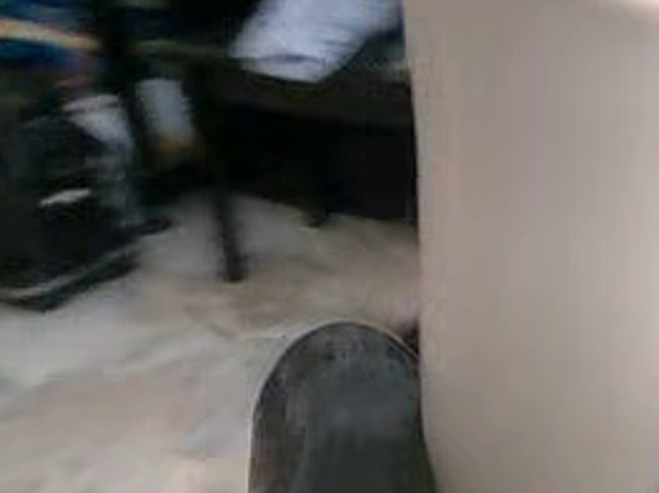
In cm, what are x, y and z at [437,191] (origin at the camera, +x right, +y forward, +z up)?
(0.7, 6.8, 0.4)

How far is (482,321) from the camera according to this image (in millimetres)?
68

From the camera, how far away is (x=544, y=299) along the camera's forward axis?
6.6 centimetres

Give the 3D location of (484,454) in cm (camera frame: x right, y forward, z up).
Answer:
(1.1, 7.2, -1.5)

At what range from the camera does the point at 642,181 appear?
0.06 meters

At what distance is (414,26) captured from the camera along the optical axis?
65 mm

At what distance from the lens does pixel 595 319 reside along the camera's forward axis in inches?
2.58

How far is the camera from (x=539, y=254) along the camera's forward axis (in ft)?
0.21

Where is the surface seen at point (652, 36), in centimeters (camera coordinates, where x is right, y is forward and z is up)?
(1.9, 5.8, 1.2)

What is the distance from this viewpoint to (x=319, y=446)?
0.07 metres

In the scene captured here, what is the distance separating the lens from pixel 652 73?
0.06 metres

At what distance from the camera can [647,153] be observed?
61 mm
